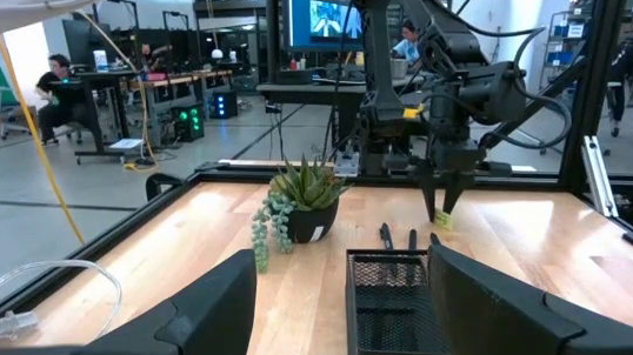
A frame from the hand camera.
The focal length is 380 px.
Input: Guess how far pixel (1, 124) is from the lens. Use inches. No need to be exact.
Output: 209 in
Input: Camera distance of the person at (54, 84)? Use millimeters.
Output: 3708 mm
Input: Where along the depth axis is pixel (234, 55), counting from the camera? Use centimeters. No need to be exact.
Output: 522 cm
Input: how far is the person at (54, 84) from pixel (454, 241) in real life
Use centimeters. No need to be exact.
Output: 436 cm
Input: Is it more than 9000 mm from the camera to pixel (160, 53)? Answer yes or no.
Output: No
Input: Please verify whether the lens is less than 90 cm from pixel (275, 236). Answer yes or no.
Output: Yes
